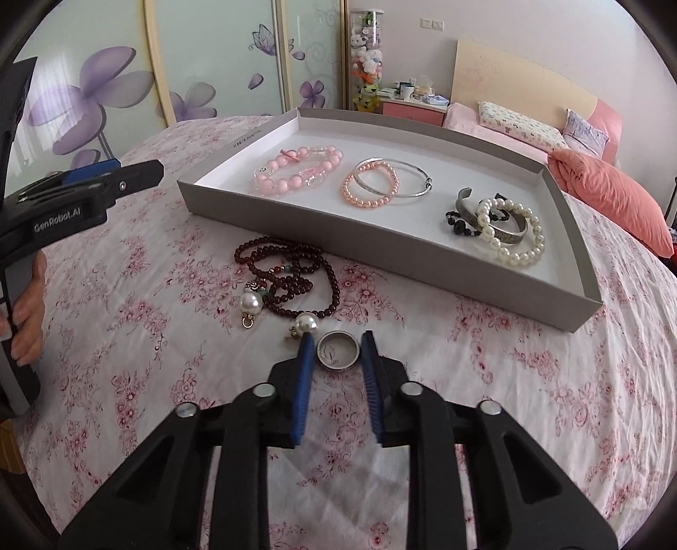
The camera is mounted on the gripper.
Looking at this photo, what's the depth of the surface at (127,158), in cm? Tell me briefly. The surface at (127,158) is at a depth of 34.8 cm.
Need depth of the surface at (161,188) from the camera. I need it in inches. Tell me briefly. The camera is separated from the surface at (161,188) by 9.6 in.
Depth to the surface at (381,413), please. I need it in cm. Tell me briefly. In this image, the depth of the surface at (381,413) is roughly 7.0 cm.
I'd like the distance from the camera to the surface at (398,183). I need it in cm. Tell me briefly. Looking through the camera, the surface at (398,183) is about 21.7 cm away.
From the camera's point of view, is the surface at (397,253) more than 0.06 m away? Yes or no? Yes.
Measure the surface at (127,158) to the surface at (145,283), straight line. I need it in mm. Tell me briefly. Taking depth into account, the surface at (127,158) and the surface at (145,283) are 405 mm apart.
